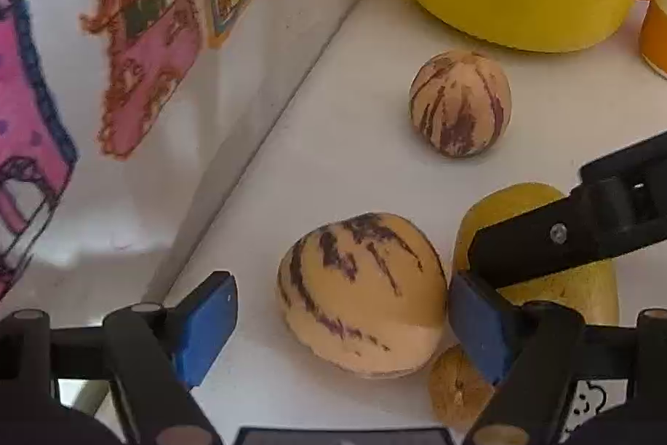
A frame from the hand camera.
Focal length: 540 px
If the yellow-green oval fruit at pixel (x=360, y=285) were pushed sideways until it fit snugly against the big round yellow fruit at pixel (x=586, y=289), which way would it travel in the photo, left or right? Right.
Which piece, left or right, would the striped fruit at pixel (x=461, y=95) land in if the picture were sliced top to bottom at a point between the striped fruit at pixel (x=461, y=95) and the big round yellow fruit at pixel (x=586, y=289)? Left.
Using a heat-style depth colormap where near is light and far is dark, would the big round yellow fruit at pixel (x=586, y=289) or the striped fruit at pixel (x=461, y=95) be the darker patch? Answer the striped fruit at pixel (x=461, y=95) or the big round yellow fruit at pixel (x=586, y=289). The striped fruit.
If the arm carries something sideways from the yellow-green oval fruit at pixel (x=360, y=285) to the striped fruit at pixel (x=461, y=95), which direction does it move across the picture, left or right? Right.
